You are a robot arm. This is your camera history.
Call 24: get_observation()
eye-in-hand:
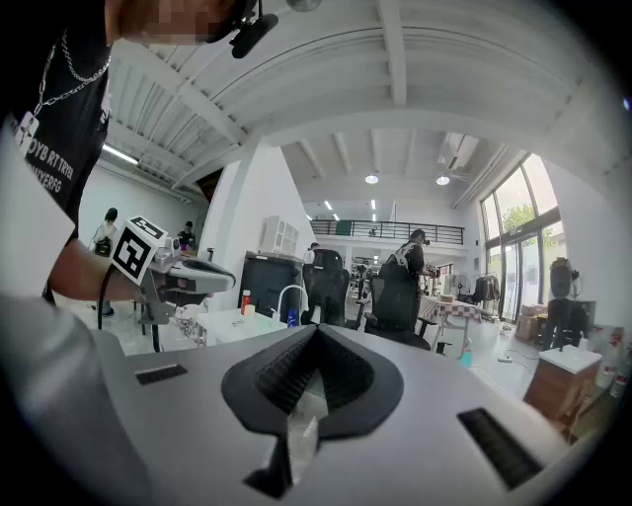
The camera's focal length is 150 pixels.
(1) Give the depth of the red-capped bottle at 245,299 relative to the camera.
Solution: 1.17 metres
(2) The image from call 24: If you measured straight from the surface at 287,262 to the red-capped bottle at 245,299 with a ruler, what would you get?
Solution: 0.52 metres
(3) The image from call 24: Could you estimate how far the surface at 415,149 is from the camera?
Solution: 4.48 metres
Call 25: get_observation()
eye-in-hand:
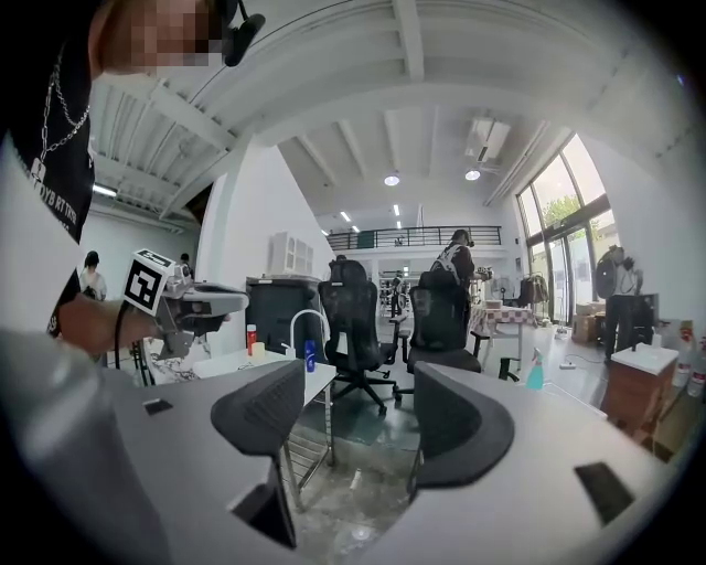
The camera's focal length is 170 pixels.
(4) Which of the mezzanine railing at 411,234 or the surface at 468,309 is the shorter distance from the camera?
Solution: the surface at 468,309
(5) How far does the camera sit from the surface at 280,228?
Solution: 2.81 metres
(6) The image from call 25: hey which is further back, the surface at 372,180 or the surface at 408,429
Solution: the surface at 372,180
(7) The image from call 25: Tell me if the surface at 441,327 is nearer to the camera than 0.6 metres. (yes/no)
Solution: no
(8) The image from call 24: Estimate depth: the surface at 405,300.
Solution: 1.43 metres
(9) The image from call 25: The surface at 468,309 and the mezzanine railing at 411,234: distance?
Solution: 5.85 metres
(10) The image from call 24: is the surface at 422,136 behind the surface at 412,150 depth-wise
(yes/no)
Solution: no
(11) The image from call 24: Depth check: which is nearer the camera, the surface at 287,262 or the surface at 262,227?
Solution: the surface at 287,262
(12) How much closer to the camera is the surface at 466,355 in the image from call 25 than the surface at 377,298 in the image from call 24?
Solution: 0.48 metres
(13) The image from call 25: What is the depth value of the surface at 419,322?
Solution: 1.45 metres
